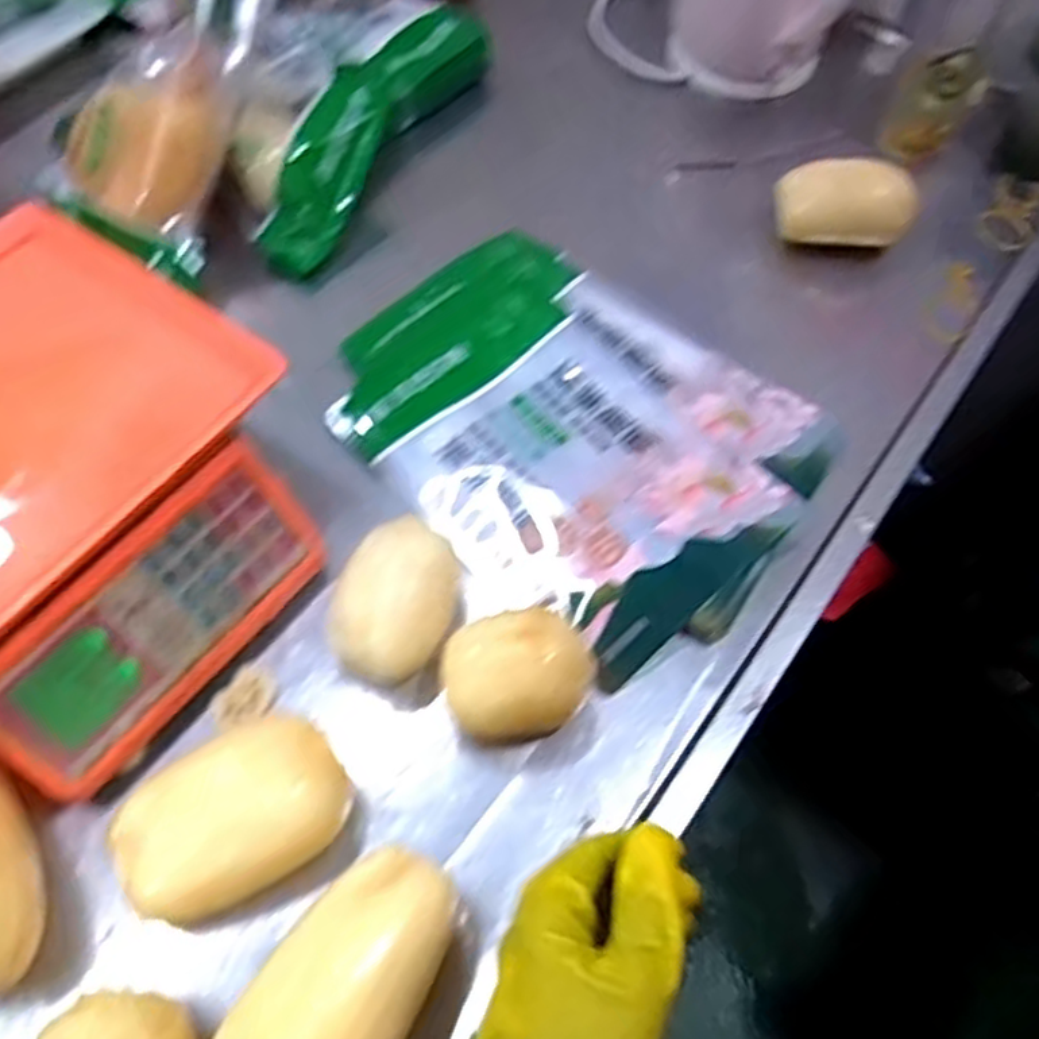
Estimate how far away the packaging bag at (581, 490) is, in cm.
66.8
